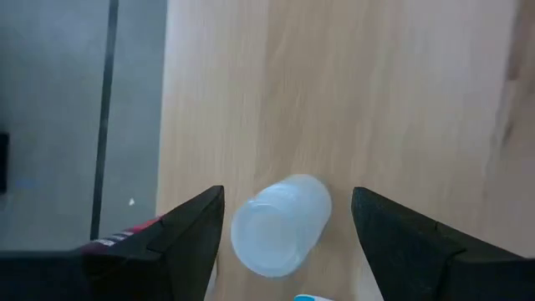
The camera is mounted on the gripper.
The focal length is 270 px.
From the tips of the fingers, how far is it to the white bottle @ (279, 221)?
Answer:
Estimated at 0.5 in.
